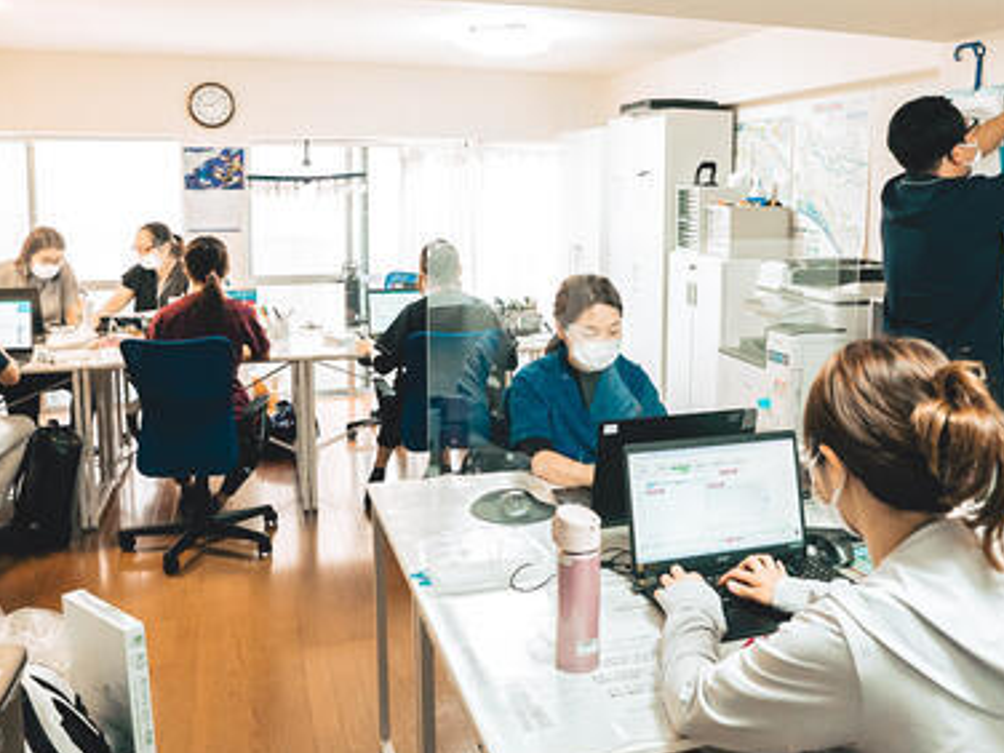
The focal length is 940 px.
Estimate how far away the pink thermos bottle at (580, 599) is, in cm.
151.9
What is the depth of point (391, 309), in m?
4.812
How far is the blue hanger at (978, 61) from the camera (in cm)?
330.5
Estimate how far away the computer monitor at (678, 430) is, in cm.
202.7
